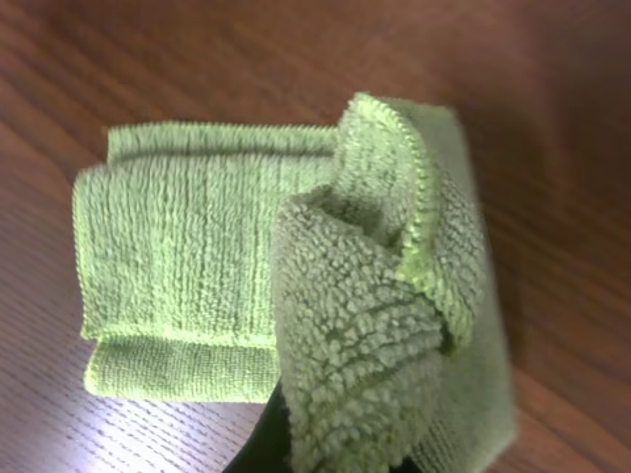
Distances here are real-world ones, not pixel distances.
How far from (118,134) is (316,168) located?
92 mm

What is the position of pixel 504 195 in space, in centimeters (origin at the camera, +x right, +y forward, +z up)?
(8.3, 18.8, 1.8)

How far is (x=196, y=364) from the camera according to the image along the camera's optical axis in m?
0.180

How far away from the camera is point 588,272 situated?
18.6cm

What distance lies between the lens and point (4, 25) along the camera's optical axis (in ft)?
0.643

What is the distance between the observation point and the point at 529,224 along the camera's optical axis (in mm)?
187

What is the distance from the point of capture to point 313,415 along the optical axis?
7.1 centimetres

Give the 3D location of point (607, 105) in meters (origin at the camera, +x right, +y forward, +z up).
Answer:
(0.130, 0.188, 0.058)

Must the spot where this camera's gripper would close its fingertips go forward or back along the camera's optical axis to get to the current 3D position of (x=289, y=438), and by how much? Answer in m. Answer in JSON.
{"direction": "back", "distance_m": 0.031}

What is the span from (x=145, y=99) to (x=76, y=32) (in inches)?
1.81

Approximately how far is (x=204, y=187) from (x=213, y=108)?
0.133 ft

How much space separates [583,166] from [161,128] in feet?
0.619

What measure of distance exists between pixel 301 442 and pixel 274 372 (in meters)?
0.116

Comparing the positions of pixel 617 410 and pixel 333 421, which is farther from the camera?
pixel 617 410

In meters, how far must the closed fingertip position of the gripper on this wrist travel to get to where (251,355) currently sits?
0.092

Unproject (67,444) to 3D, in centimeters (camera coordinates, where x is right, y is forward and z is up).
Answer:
(-11.1, 18.9, -9.3)

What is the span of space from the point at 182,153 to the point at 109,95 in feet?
0.145

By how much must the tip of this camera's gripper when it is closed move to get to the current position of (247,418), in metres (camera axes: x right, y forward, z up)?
(-0.029, 0.093, -0.046)

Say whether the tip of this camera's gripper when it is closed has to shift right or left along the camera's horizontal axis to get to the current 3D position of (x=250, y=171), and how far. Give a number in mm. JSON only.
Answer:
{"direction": "left", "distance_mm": 27}

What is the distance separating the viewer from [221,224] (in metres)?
0.177

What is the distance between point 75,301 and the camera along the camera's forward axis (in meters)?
0.191

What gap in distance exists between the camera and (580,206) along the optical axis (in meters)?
0.187

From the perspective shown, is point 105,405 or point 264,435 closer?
point 264,435

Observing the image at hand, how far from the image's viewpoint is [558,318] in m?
0.186

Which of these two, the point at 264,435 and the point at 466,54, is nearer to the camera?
the point at 264,435
